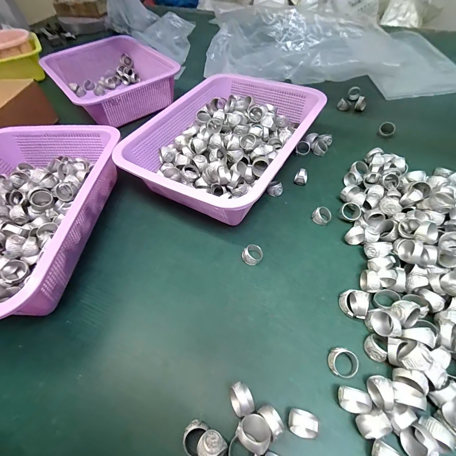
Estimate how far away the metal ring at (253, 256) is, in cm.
33.0
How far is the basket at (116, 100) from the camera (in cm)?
58.7
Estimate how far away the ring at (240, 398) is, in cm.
23.2
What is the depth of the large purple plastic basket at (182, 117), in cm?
42.7
